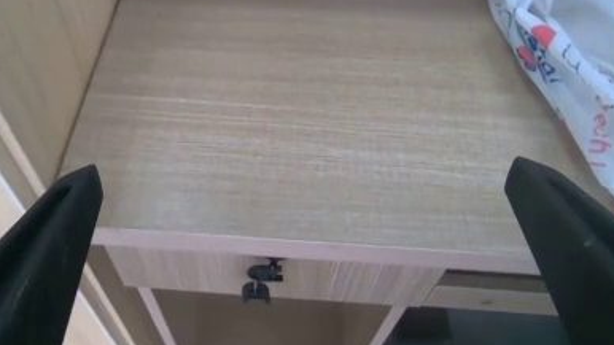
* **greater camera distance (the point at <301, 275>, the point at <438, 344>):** the point at <438, 344>
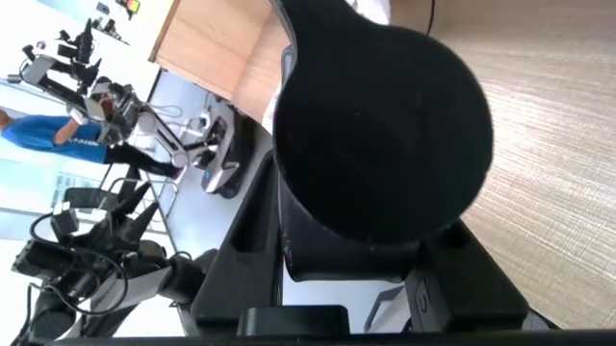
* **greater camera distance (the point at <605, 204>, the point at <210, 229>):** the point at <210, 229>
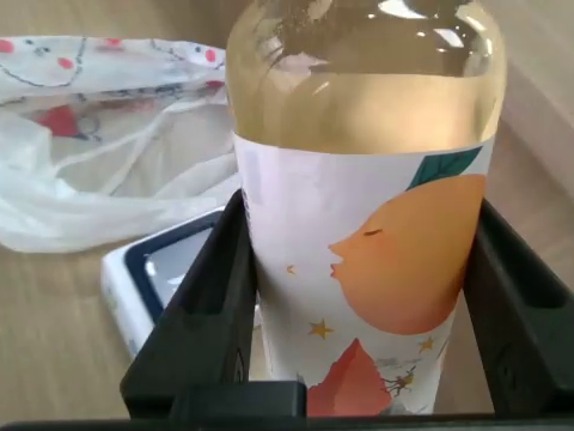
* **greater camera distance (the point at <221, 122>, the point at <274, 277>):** the point at <221, 122>
